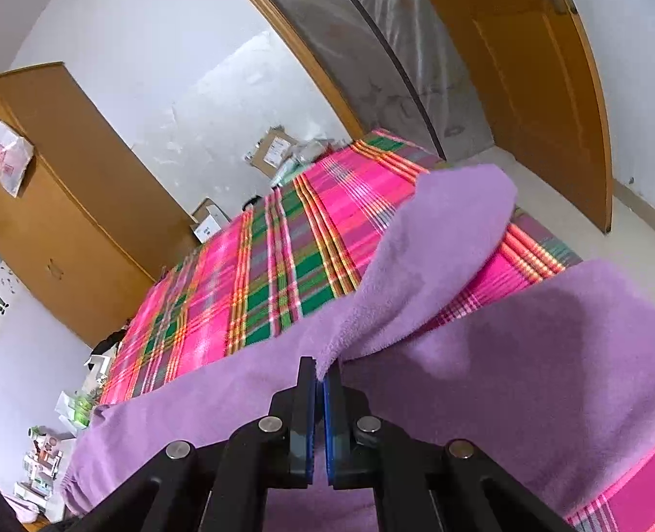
[INFO] depth at the bed located at <274, 257> (cm): 41
[INFO] depth at the spot at pixel <370, 175> (cm): 44
[INFO] depth at the spot at pixel <538, 194> (cm): 113
[INFO] depth at the spot at pixel <292, 66> (cm): 113
[INFO] depth at the spot at pixel <420, 144> (cm): 163
